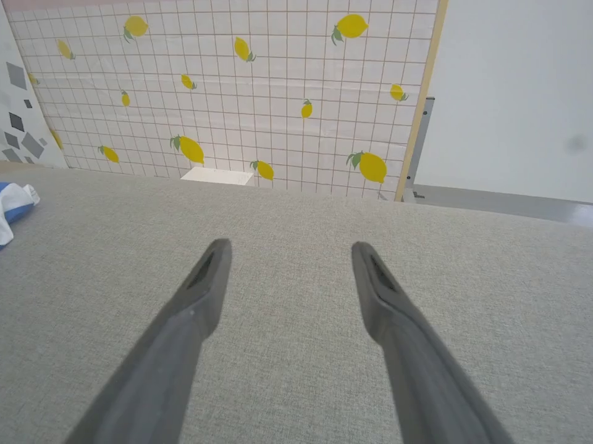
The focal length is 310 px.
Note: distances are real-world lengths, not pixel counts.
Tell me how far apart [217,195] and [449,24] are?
0.813 metres

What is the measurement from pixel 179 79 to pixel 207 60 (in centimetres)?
11.2

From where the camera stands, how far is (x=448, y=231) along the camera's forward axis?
370 mm

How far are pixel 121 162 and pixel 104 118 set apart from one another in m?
0.163

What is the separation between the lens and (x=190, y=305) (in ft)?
0.254

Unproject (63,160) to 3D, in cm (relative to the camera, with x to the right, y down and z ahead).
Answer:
(-90.5, -24.1, 112.4)

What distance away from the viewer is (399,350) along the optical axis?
0.073 m

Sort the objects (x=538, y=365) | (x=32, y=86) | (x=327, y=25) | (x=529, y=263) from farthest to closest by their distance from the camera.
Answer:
(x=32, y=86)
(x=327, y=25)
(x=529, y=263)
(x=538, y=365)

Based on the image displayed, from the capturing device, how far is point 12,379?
7.99 inches

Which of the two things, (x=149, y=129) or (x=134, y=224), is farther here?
(x=149, y=129)

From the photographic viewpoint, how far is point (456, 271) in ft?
1.015

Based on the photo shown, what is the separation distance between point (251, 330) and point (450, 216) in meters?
0.299

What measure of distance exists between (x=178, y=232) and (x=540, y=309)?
36.2 cm

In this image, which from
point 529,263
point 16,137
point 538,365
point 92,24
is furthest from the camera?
point 16,137

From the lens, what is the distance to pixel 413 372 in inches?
2.61

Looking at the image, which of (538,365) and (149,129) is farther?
(149,129)

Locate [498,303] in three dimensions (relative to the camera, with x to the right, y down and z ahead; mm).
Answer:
(178, 72, 276)

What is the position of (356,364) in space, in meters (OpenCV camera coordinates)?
(0.043, 0.103, 0.223)

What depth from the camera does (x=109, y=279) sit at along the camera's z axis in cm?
28.1

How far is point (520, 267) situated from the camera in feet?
1.046

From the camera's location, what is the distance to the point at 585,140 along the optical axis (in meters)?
0.909

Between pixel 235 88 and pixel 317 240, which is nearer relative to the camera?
pixel 317 240

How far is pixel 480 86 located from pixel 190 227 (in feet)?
3.050
